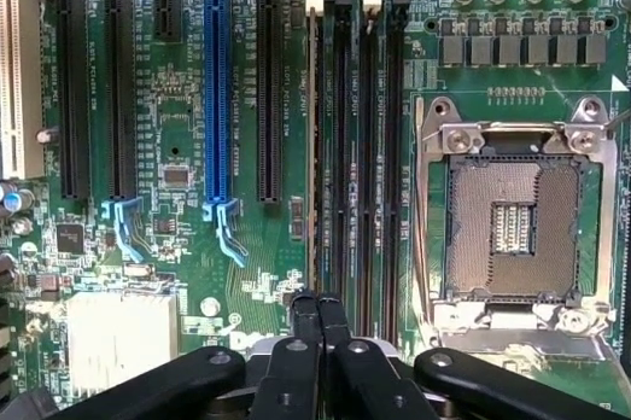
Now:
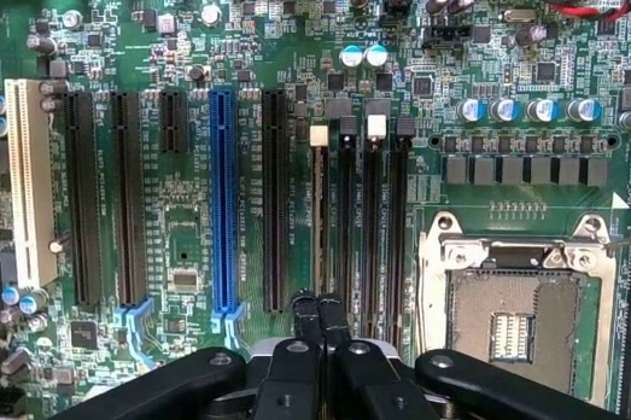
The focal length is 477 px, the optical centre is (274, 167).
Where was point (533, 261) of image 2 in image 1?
[533, 147]
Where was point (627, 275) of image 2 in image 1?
[629, 161]
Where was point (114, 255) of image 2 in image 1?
[103, 152]
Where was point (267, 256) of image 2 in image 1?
[261, 147]
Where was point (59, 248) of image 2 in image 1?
[47, 137]
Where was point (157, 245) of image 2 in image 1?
[148, 140]
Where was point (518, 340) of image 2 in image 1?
[519, 232]
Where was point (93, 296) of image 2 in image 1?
[81, 189]
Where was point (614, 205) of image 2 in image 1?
[613, 88]
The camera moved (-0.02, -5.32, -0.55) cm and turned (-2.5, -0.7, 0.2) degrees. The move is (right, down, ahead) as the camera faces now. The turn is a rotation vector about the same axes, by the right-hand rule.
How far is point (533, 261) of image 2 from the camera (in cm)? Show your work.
In image 1: (533, 147)
Lens distortion: small
With the camera's turn undone = (533, 147) rotated by (2.5, 0.7, -0.2) degrees = (541, 125)
Parallax in y = 125 - 261 = -136 px
Pixels from centre = 125 - 167 = -42 px
Depth = (focal length * move down - pixels from centre * move ahead) / parallax = (477 * (-5.32) - (-42) * (-0.55)) / (-136) = (-2537.64 - 23.1) / (-136) = -2560.74 / (-136) = 18.8 cm
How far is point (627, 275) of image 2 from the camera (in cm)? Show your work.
In image 1: (629, 161)
Lens distortion: small
With the camera's turn undone = (629, 161) rotated by (2.5, 0.7, -0.2) degrees = (639, 139)
Parallax in y = 139 - 275 = -136 px
Pixels from centre = 139 - 167 = -28 px
Depth = (focal length * move down - pixels from centre * move ahead) / parallax = (477 * (-5.32) - (-28) * (-0.55)) / (-136) = (-2537.64 - 15.4) / (-136) = -2553.04 / (-136) = 18.8 cm
